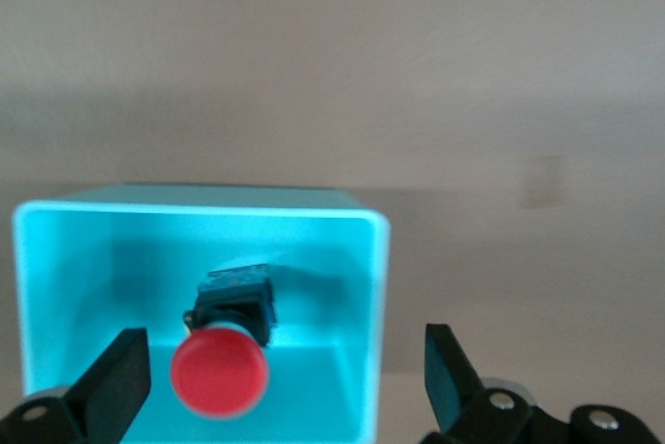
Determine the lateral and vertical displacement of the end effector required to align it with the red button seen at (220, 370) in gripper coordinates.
left: 2.8cm; down: 2.1cm

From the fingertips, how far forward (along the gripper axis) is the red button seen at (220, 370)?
1.6cm

